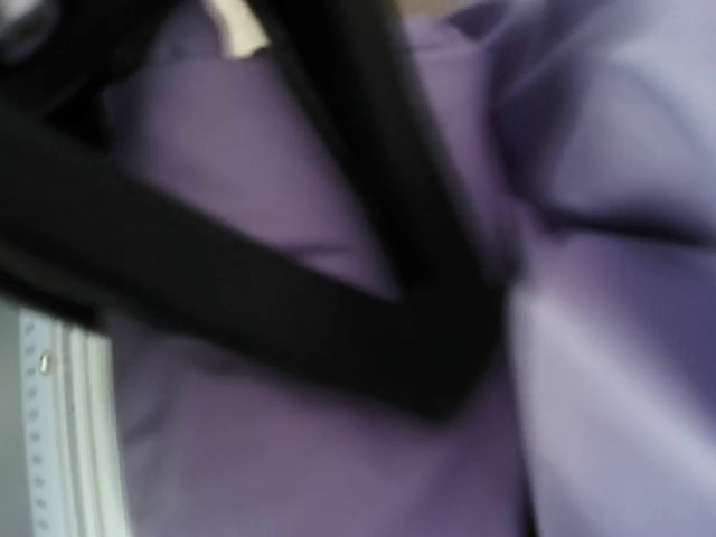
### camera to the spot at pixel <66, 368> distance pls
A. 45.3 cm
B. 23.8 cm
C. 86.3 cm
B

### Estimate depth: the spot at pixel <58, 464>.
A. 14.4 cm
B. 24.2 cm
B

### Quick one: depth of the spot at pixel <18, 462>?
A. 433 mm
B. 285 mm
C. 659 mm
B

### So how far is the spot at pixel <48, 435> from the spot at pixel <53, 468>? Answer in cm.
1.6 cm

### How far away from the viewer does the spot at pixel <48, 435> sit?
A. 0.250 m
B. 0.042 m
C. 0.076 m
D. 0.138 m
A

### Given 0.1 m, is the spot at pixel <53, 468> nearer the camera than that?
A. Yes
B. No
B

